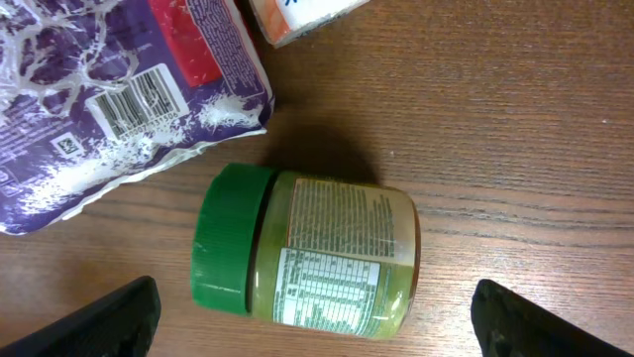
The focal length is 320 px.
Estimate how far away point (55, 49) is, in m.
0.104
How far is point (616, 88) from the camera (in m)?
0.155
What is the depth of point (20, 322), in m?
0.211
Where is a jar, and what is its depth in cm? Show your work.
Location: (307, 256)
Edges: (196, 233), (417, 269)
Size in the image = √((417 − 196)² + (269 − 233)²) = 224 px
Actual size ≈ 8.3 cm
Depth = focal length × actual size ÷ size in the image = 320 × 8.3 ÷ 224 = 11.9 cm
